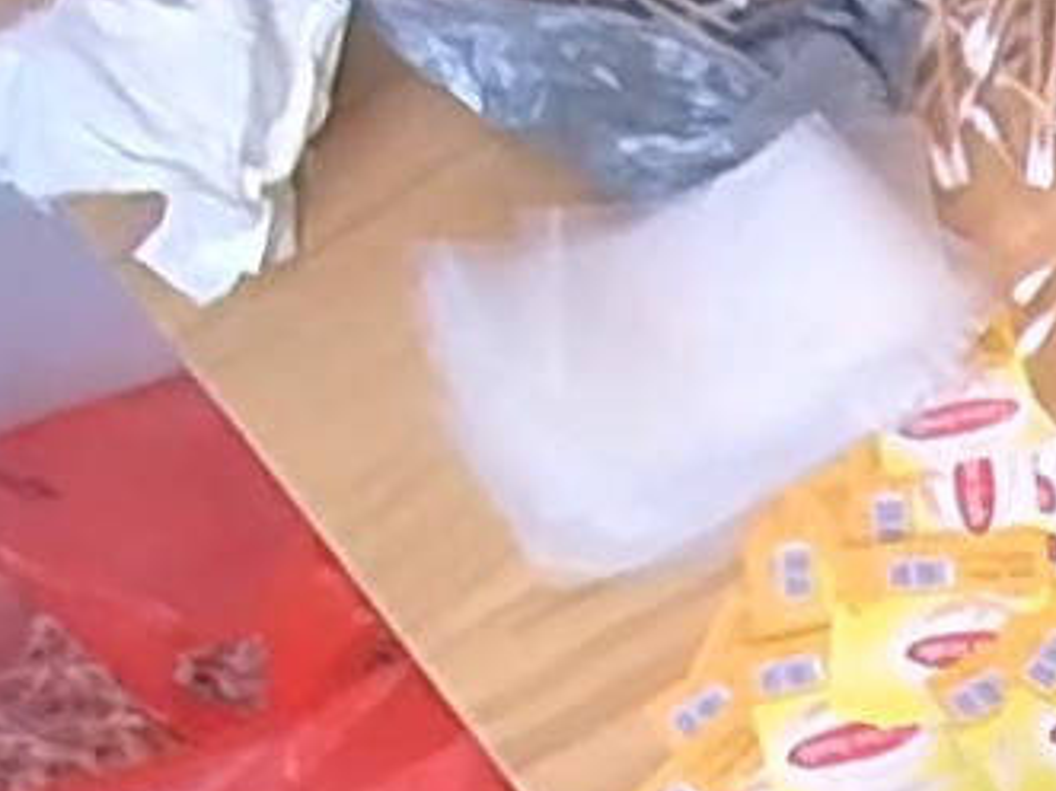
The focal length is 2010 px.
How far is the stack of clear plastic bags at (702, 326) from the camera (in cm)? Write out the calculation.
Edge pixels: (456, 445), (966, 268)
True size ≈ 12.7 cm
Apparent size = √((966 − 456)² + (445 − 268)²) = 540 px
Distance from the camera = focal length × true size / apparent size = 2010 × 12.7 / 540 = 47.3 cm
